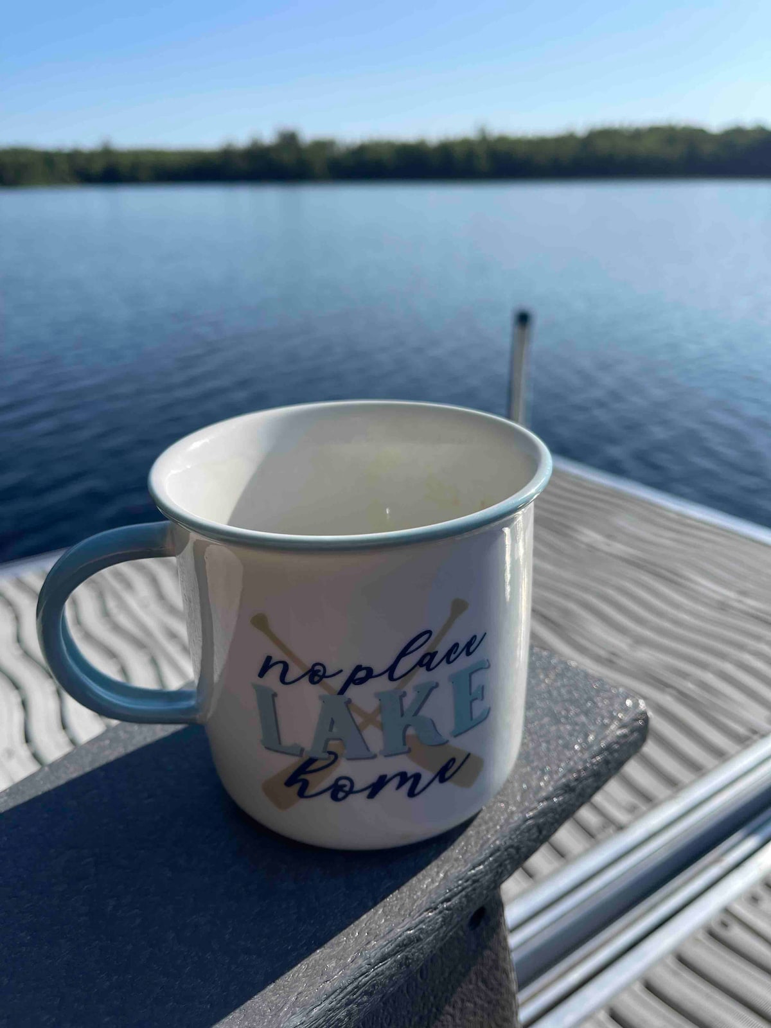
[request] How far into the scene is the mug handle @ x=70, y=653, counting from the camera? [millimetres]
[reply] It's roughly 273 mm from the lens.
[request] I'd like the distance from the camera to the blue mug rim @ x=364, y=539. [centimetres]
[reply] I'd estimate 22.9 cm.
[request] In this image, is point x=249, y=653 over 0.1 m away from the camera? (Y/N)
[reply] Y.
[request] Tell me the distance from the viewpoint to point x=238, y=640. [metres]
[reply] Around 0.249 m.
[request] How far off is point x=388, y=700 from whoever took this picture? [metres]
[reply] Around 0.246 m.
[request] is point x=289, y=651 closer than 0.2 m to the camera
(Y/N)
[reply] N.
